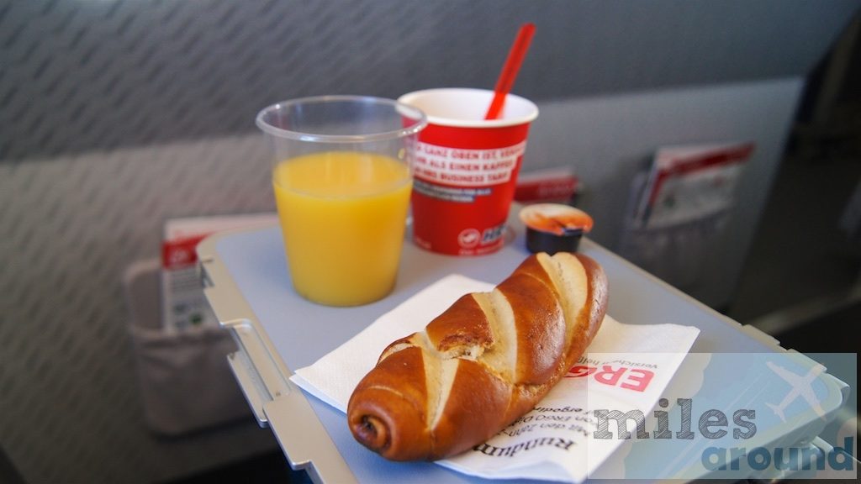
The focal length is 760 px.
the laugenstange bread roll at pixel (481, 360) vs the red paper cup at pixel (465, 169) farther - The red paper cup.
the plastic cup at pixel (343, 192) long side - 105mm.
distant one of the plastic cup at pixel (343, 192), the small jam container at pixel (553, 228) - The small jam container.
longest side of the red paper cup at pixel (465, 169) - 94mm.
